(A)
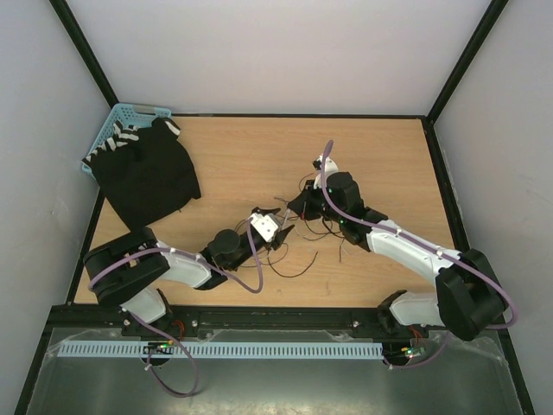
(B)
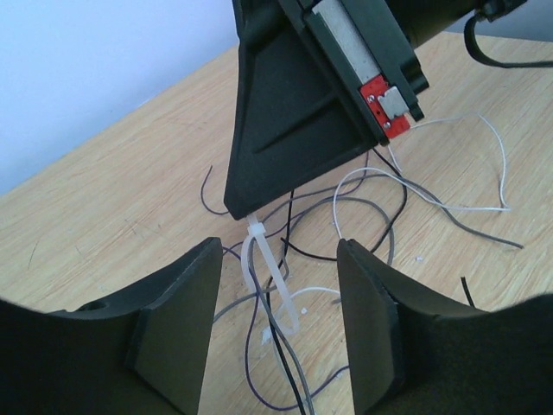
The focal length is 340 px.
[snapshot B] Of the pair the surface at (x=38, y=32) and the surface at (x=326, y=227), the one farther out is the surface at (x=38, y=32).
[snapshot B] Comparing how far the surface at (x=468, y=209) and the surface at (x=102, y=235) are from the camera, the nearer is the surface at (x=468, y=209).
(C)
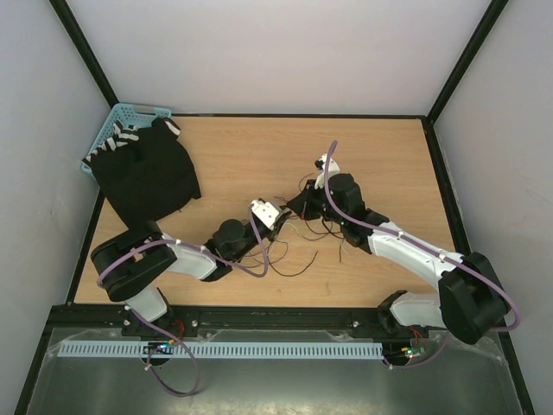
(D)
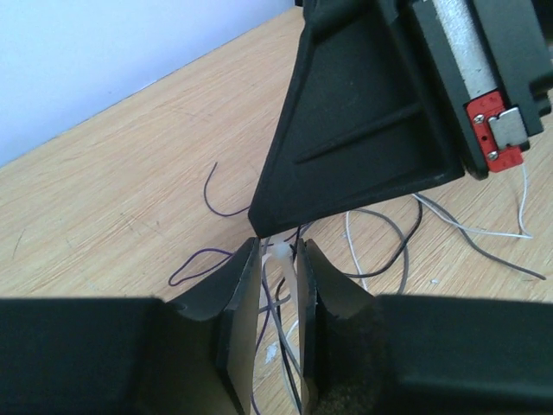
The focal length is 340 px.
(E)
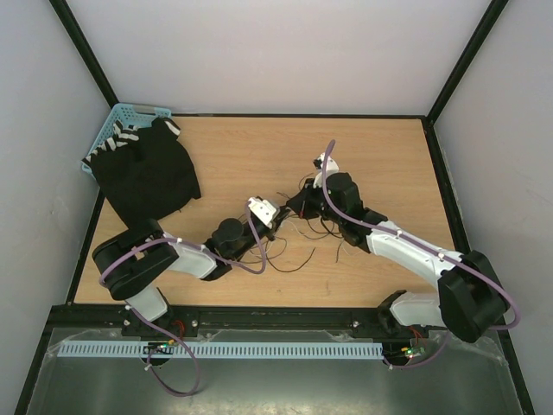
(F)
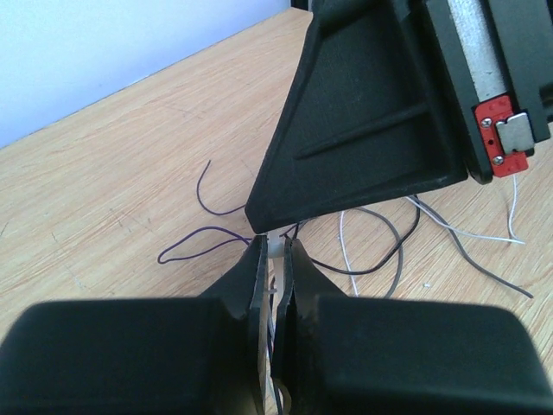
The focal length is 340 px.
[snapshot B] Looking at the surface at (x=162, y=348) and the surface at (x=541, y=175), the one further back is the surface at (x=541, y=175).
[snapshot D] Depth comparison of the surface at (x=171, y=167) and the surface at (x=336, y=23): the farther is the surface at (x=171, y=167).
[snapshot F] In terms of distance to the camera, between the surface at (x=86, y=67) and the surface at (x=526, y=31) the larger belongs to the surface at (x=86, y=67).
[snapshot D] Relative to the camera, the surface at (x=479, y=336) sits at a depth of 0.03 meters.
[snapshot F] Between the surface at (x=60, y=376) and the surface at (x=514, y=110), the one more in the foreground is the surface at (x=60, y=376).
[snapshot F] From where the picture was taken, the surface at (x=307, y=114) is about 0.12 meters away.
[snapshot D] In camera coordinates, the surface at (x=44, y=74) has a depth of 0.48 meters.
